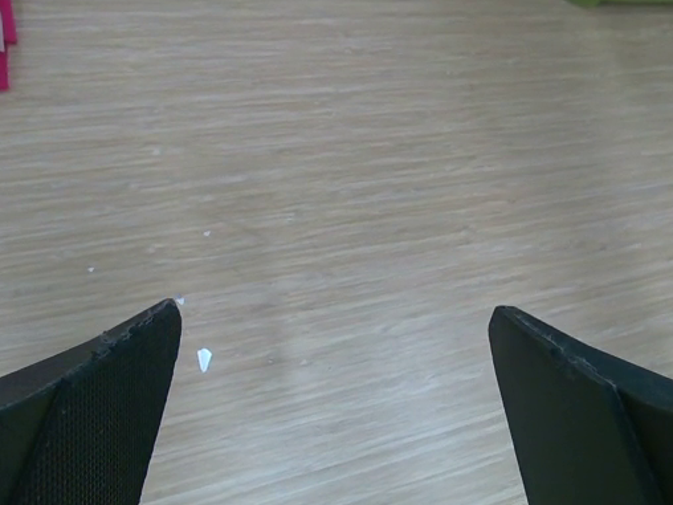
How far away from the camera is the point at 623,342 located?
45.9cm

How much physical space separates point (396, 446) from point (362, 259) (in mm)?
144

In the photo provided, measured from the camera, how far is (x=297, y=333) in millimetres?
386

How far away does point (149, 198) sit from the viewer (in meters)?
0.378

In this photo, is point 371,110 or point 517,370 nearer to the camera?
point 517,370

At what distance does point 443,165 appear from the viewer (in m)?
0.447

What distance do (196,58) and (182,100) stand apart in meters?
0.037

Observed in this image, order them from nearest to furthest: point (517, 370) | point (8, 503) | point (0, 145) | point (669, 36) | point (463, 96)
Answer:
point (8, 503), point (517, 370), point (0, 145), point (463, 96), point (669, 36)

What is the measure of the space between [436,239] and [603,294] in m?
0.170

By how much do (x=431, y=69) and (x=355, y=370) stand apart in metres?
0.272

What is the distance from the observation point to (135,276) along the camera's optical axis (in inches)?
14.38

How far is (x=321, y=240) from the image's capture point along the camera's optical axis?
0.405 meters

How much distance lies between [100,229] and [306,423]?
20.0 centimetres

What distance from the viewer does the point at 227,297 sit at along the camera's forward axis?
14.90 inches

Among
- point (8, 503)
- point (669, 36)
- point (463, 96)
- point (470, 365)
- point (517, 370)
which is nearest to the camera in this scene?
point (8, 503)

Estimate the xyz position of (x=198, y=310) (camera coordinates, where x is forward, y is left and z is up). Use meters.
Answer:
(0.371, 0.098, -0.041)

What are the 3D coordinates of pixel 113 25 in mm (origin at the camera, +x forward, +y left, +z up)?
(397, 170, 172)

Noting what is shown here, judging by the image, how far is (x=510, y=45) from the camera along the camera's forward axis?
493 mm

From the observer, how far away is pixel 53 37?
1.258ft

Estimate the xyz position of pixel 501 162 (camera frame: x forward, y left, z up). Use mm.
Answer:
(464, -148, 81)

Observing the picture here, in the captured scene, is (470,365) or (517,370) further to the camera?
(470,365)

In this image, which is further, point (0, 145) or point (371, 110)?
point (371, 110)

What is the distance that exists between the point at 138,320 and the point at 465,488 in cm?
34.4
